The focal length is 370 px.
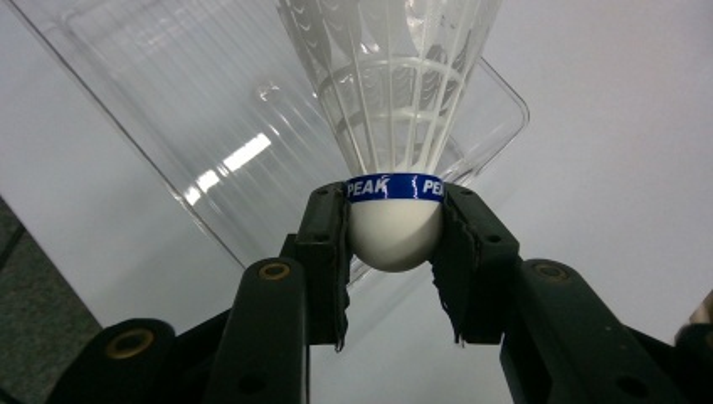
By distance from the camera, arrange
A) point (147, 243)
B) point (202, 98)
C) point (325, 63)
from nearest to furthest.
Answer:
point (325, 63) → point (147, 243) → point (202, 98)

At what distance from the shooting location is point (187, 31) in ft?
0.82

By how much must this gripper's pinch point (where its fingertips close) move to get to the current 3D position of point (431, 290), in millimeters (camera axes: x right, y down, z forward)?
(40, 52, 127)

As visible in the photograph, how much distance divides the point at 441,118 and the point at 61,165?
0.804 ft

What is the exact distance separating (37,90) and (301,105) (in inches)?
6.64

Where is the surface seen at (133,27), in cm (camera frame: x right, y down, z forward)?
(-15.2, -11.9, 24.7)

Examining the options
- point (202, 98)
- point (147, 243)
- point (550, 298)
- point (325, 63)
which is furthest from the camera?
point (202, 98)

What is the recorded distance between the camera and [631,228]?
26.6 cm

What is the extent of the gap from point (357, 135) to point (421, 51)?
0.03 meters

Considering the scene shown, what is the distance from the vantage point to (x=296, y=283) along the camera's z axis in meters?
0.07

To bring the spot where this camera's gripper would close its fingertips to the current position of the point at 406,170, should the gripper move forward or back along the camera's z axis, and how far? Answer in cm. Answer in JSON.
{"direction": "back", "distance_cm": 1.9}

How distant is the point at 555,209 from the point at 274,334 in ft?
0.85

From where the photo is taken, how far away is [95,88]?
237 mm

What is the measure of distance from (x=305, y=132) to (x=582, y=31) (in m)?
0.24

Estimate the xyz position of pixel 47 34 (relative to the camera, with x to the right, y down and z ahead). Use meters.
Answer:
(-0.203, -0.110, 0.239)

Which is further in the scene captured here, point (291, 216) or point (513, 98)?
point (513, 98)

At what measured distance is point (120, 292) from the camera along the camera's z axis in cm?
21.8

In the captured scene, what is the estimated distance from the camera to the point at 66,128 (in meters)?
0.23

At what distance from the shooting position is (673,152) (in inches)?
11.07

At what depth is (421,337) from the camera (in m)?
0.23

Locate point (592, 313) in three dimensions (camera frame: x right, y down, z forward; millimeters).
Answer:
(40, 19, 60)

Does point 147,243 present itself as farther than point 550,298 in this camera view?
Yes

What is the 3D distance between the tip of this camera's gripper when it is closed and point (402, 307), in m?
0.14

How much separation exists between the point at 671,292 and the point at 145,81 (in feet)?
1.30

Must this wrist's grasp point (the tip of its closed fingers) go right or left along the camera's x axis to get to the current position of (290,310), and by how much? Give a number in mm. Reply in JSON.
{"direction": "left", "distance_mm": 22}

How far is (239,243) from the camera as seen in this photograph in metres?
0.23

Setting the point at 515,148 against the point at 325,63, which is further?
the point at 515,148
